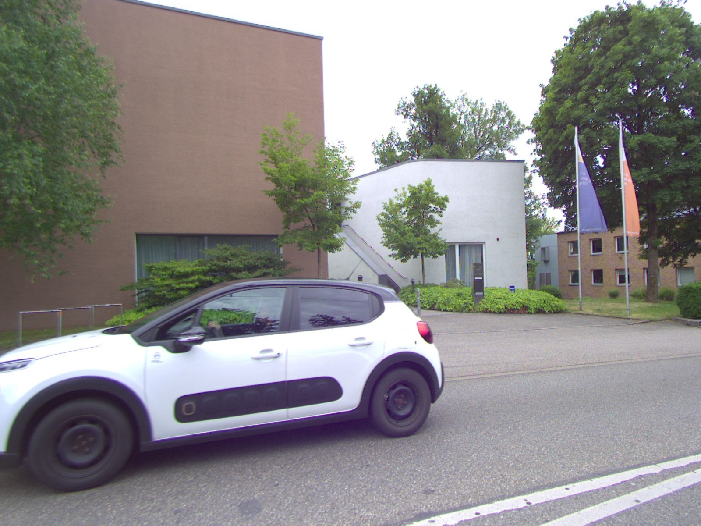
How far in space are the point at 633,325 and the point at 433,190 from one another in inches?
390

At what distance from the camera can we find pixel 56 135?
921 centimetres

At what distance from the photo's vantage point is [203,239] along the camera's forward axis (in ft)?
51.3

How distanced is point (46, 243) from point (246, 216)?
5837 mm

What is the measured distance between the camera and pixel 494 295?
52.3ft

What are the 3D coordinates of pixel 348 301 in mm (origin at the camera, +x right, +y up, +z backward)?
(-13, -351, -4112)

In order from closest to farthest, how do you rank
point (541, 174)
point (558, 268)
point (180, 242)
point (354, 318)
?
point (354, 318)
point (180, 242)
point (541, 174)
point (558, 268)

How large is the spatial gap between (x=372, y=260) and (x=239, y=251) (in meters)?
10.3

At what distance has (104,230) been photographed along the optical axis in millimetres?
14113

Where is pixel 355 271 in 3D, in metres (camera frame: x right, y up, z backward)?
(0.32, -0.42, -23.48)

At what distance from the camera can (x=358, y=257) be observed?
23.3 meters

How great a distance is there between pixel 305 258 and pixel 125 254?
5.81 meters

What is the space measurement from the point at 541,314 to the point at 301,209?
9.46 meters

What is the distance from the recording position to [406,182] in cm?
2003

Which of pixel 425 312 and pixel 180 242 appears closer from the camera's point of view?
pixel 425 312

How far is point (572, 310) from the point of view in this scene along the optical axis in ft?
53.2

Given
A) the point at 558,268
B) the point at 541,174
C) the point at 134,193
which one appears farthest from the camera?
the point at 558,268

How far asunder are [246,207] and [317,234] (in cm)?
329

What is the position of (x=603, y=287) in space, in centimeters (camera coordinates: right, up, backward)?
(2052, -192, -3359)

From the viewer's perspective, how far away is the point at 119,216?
14.3 m

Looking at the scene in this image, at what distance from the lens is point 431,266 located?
2243 cm

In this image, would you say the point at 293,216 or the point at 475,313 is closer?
the point at 293,216

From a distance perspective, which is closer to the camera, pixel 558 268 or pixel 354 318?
pixel 354 318
